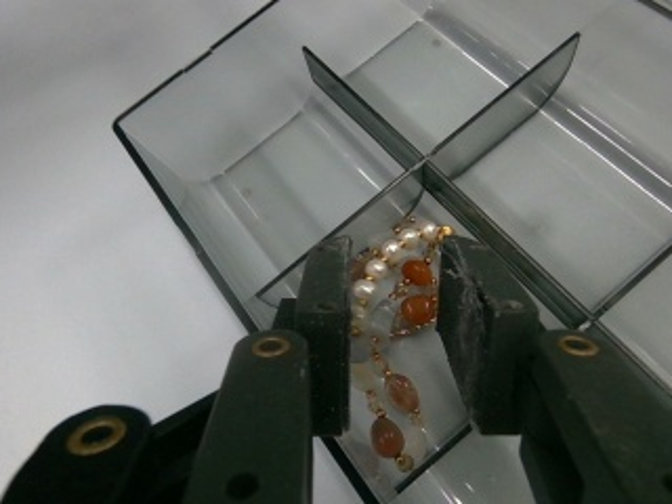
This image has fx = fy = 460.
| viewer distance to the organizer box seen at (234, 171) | 169 mm |
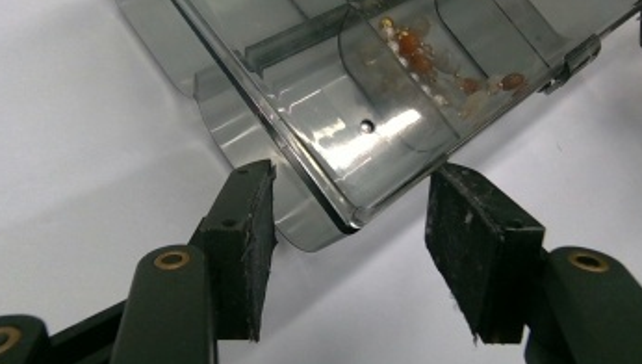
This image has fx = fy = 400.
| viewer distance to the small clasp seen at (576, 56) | 141 mm |
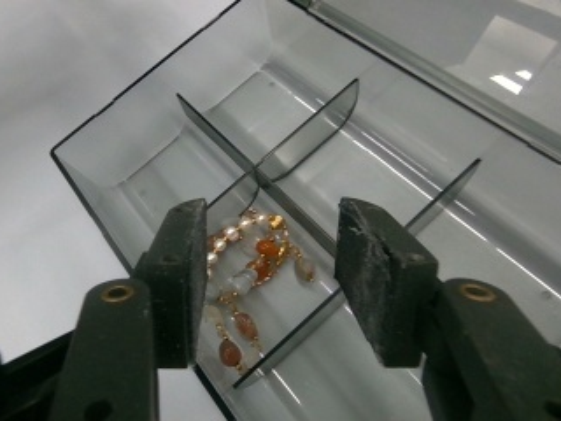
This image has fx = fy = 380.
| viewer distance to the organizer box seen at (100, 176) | 182 mm |
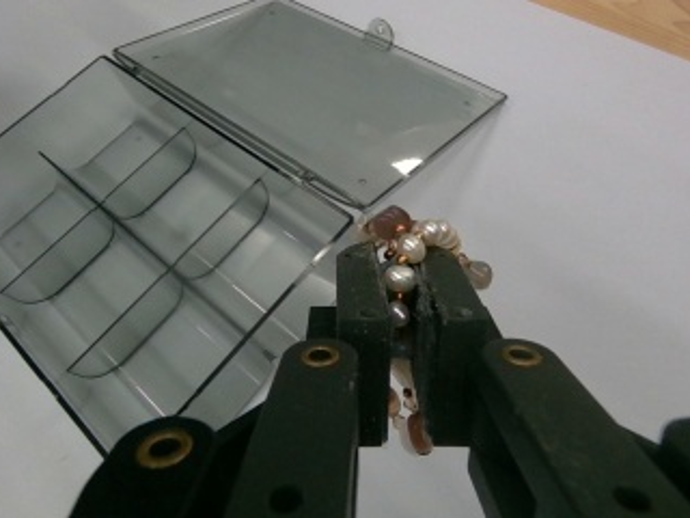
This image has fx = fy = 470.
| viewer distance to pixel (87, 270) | 245 mm |
